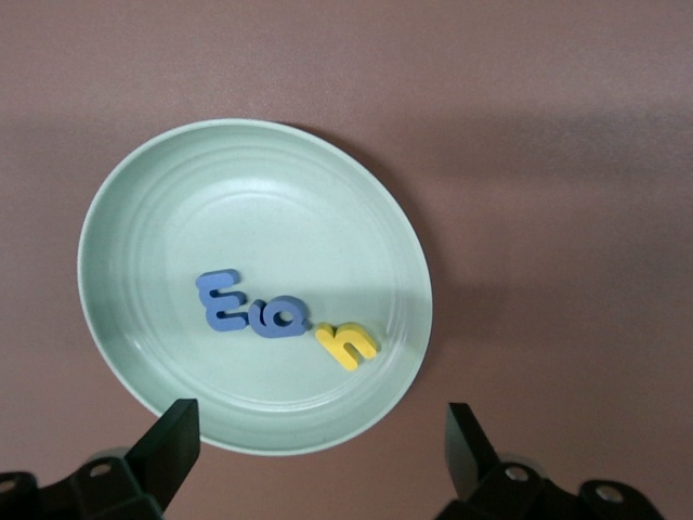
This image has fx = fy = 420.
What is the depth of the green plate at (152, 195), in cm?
22.5
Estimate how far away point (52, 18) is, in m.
0.221
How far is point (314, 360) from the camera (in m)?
0.262
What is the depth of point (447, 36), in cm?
20.4
